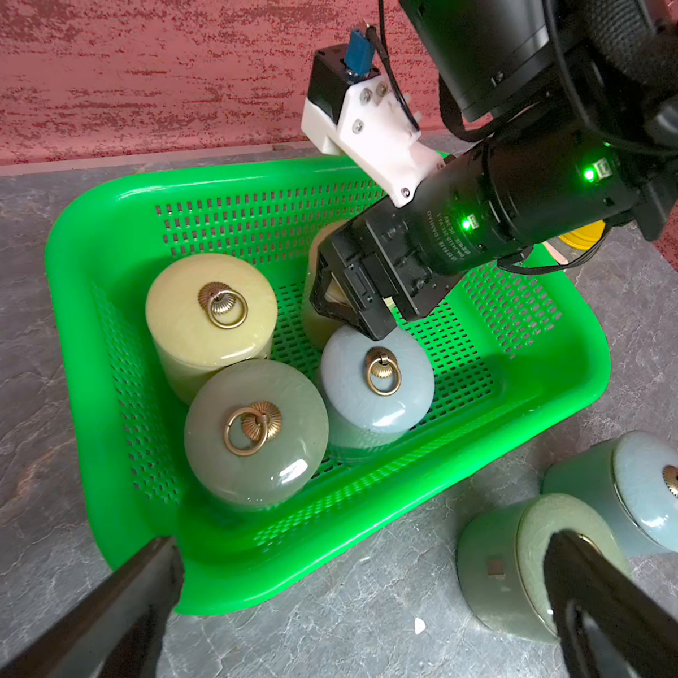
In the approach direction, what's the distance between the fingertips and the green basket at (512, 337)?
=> About 28.2 centimetres.
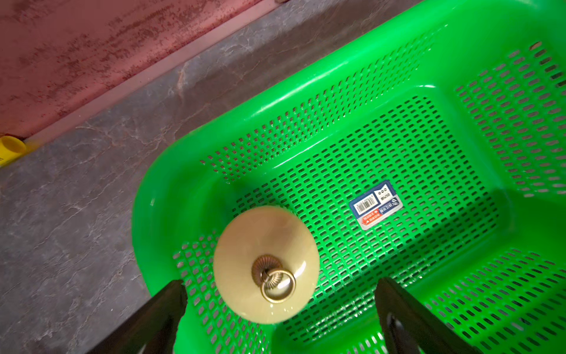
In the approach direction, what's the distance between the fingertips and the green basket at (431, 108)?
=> About 19.2 centimetres.
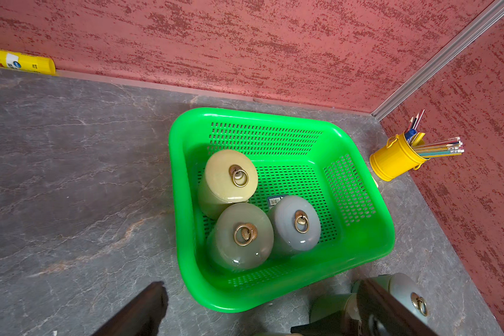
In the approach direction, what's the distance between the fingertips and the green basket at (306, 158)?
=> About 39.7 centimetres.
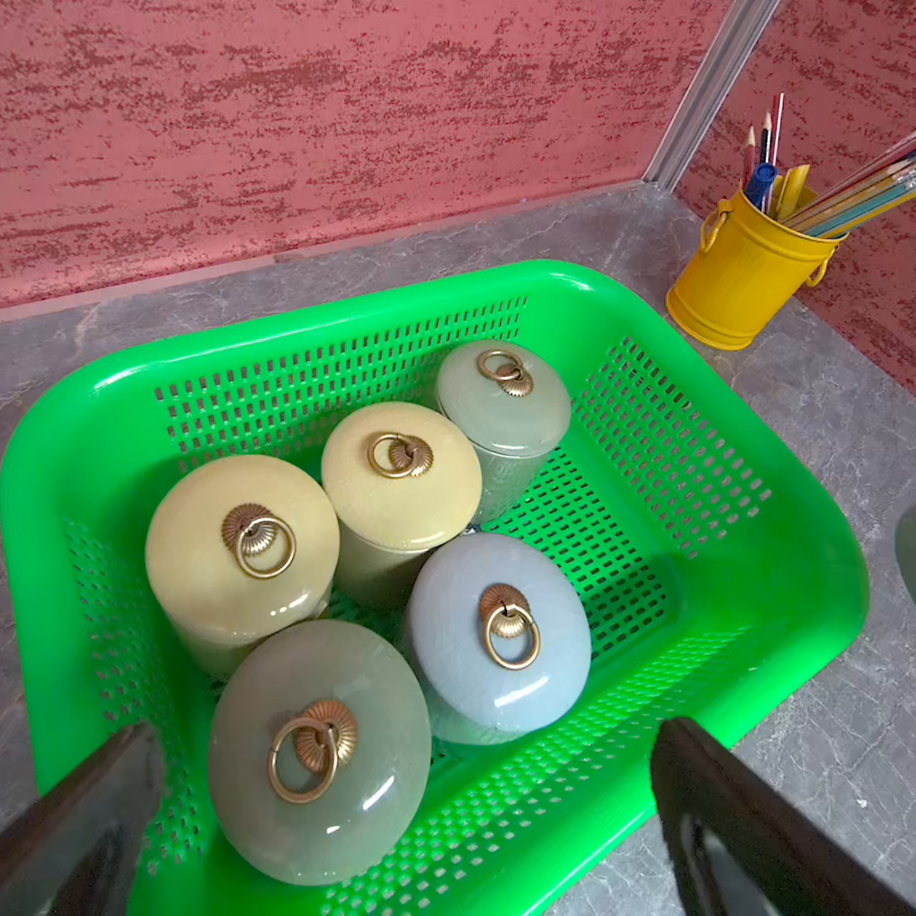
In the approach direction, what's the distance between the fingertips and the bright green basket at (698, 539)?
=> About 21.3 centimetres.
